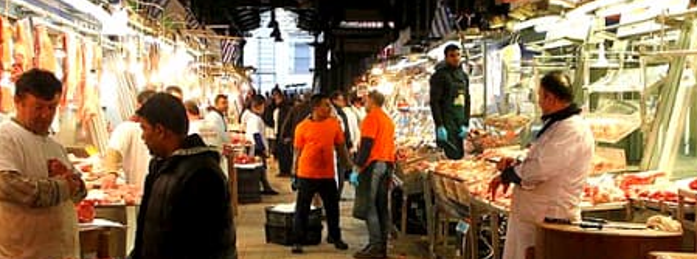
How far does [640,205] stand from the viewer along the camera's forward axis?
9.00 metres

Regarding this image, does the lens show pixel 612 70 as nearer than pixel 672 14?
No

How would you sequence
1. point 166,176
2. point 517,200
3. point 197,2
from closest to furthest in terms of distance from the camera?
1. point 166,176
2. point 517,200
3. point 197,2

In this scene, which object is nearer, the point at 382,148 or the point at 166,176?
the point at 166,176

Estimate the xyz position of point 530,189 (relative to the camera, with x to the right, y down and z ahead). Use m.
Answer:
(1.18, 0.40, 7.79)

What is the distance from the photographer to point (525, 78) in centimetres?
1513

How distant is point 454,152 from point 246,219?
4377mm

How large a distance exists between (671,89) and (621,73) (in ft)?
4.34

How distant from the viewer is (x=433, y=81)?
1493 cm

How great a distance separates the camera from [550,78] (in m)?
7.72

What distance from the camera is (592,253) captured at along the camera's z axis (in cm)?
697

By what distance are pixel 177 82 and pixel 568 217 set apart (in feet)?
33.3

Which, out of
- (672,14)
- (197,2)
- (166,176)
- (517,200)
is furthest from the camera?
(197,2)

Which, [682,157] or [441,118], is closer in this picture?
[682,157]

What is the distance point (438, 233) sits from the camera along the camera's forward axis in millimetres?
13359

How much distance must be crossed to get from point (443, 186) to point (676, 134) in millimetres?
2320

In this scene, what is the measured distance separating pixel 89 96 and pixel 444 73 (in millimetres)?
4808

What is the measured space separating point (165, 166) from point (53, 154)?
3.22ft

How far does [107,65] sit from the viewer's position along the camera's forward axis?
13652 millimetres

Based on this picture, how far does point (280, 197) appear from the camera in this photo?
2217cm

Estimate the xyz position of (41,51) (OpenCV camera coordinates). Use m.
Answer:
(-2.49, -0.63, 9.88)

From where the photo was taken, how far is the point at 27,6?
9.92 metres

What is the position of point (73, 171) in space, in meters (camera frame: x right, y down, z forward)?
(-1.44, 0.22, 6.38)
